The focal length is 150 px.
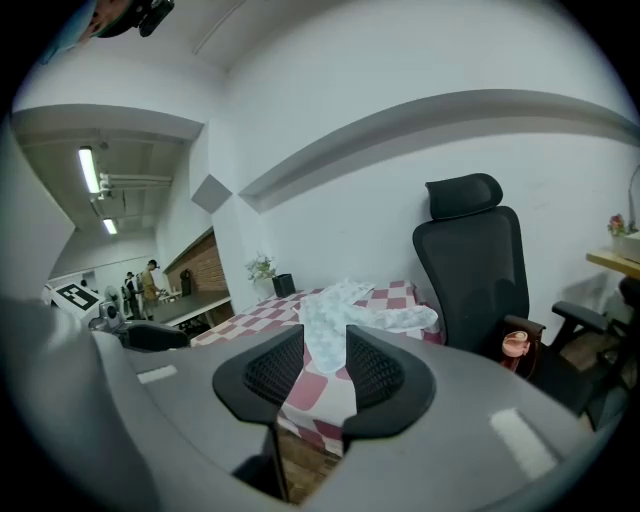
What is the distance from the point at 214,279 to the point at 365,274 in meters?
1.910

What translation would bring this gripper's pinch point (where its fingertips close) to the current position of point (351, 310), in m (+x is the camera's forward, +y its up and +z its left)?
(0.293, -0.111, -0.092)

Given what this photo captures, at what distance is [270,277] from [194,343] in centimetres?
52.3

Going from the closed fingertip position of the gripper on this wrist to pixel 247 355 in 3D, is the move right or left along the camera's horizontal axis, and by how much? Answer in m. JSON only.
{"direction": "left", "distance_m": 0.025}

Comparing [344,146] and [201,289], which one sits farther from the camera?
[201,289]

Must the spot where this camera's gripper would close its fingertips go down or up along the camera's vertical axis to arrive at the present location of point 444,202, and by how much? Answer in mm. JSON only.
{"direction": "up", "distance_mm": 234}

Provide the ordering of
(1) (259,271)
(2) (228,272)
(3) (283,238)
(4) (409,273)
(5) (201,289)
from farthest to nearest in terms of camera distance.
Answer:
(5) (201,289) > (2) (228,272) > (3) (283,238) > (1) (259,271) > (4) (409,273)

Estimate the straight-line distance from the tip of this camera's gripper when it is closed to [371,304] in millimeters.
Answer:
468

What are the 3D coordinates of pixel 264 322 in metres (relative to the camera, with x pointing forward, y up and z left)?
(0.566, -0.291, 0.233)

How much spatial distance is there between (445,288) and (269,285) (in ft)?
3.311

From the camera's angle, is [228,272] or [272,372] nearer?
[272,372]

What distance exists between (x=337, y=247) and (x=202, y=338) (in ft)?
2.554

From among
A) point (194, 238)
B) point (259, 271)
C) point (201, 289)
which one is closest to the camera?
point (259, 271)

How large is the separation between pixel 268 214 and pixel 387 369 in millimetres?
1095

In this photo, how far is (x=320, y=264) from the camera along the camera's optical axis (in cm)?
88.4

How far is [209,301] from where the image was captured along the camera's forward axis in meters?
1.294

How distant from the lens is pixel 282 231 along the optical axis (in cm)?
98.5

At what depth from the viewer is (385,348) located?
0.071m

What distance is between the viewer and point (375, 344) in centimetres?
7.7

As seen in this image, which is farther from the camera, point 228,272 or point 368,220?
point 228,272

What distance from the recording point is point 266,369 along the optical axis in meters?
0.061

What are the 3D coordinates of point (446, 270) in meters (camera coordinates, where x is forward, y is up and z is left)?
(0.434, -0.065, -0.436)

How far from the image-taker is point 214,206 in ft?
3.397

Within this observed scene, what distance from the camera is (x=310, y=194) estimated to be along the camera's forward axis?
2.779ft

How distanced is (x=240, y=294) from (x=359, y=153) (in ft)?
3.986

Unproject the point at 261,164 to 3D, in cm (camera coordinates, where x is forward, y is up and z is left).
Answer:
(78.6, 51.7, 35.2)

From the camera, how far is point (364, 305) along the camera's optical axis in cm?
52.0
